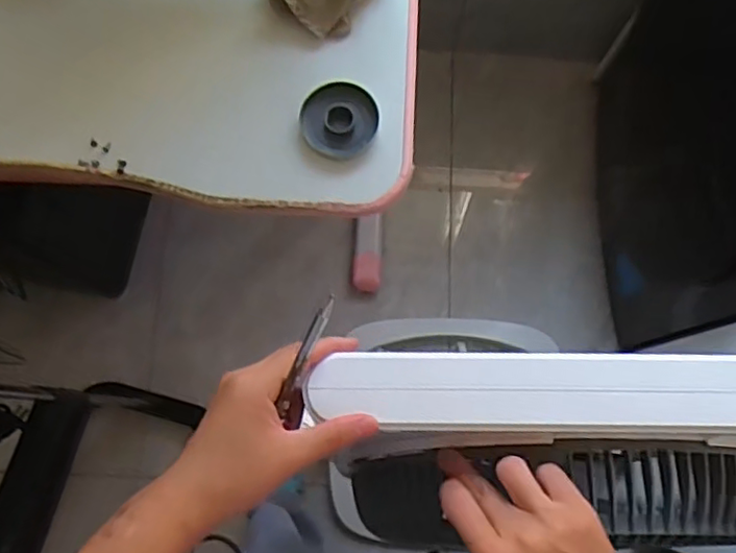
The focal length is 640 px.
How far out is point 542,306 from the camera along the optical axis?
1.351 m

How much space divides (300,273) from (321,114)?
2.435ft

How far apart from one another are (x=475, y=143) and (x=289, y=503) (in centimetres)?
84.4

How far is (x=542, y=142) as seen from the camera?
139.7 centimetres

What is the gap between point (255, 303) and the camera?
138.2 centimetres

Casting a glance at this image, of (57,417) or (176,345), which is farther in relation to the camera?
(176,345)

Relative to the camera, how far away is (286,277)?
138.8cm

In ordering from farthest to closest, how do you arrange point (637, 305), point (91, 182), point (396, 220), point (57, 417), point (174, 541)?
point (396, 220), point (637, 305), point (57, 417), point (91, 182), point (174, 541)

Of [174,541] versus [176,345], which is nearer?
[174,541]

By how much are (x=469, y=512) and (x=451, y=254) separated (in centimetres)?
102.7

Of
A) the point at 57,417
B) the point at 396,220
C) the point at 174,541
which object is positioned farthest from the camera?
the point at 396,220

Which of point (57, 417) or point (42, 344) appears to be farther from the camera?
point (42, 344)

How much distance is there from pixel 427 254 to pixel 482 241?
12.0 centimetres

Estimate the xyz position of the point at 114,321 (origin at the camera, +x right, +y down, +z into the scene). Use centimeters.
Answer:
(-52.1, 9.3, 132.1)

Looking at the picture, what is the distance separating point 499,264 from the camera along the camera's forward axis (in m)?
1.368

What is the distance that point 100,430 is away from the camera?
1.233 metres

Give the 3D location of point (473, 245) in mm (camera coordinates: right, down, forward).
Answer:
(225, -66, 1373)

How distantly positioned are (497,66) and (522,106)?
10.6cm

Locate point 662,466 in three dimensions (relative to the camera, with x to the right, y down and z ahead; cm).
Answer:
(21.9, 14.1, 47.9)

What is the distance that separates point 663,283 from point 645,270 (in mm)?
42

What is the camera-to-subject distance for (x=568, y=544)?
1.127 feet

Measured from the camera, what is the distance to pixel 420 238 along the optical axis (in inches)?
53.76

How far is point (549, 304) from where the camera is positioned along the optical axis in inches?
53.21
